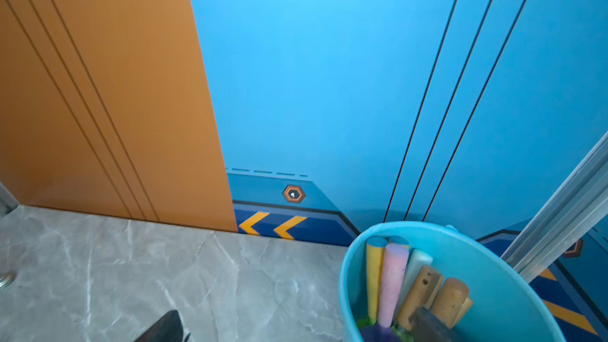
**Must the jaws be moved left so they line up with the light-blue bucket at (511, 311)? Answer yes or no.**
no

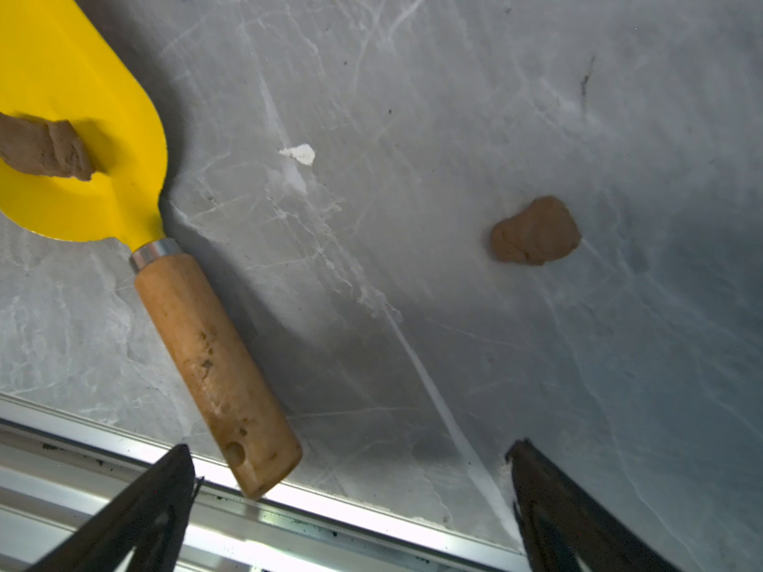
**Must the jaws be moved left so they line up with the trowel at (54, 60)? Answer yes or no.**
yes

